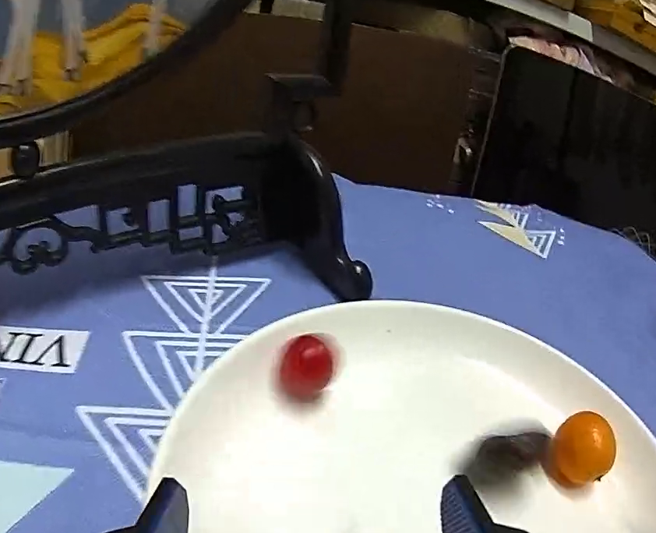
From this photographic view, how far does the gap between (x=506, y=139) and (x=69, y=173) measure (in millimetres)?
909

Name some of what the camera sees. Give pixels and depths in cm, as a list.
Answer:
- plate [403, 354]: 25.5 cm
- black carved stand [37, 245]: 24.2 cm

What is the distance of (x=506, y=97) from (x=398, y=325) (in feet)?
2.688

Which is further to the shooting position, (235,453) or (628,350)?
(628,350)

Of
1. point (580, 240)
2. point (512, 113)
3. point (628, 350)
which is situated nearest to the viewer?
point (628, 350)

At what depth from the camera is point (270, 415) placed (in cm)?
20.8

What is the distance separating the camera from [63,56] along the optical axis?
198 millimetres

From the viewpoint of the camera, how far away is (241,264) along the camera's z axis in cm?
34.2

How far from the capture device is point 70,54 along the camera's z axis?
7.90 inches

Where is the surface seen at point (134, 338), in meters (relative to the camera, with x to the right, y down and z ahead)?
(-0.111, 0.038, 0.258)

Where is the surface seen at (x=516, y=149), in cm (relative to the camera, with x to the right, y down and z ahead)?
(39.8, -26.5, 95.7)

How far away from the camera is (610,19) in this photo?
0.857 m

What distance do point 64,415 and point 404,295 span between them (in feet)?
0.772

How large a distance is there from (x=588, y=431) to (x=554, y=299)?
0.195 metres

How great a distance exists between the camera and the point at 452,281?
1.204 feet

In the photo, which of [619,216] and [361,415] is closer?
[361,415]

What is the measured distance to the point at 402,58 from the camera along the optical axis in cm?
93.8

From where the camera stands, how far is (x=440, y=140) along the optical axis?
3.368 feet
